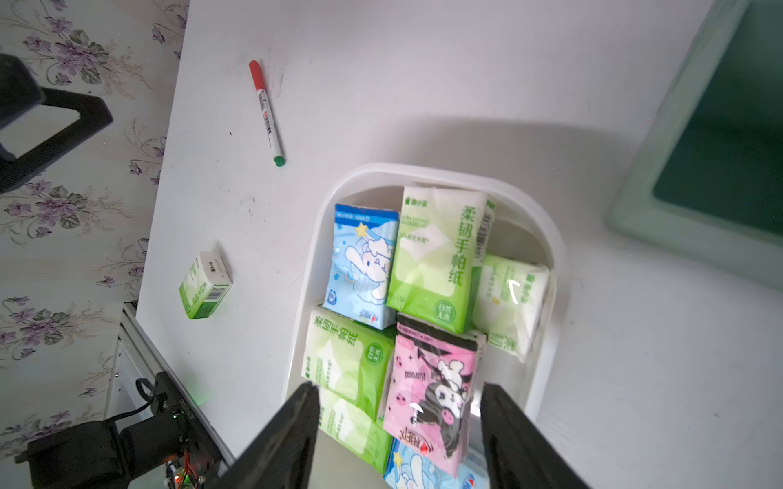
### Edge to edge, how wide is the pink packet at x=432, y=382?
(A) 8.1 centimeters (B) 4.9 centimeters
(B) 4.9 centimeters

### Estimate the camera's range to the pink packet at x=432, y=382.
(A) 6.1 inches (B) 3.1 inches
(A) 6.1 inches

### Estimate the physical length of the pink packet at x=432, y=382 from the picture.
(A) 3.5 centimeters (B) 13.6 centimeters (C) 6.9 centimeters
(C) 6.9 centimeters

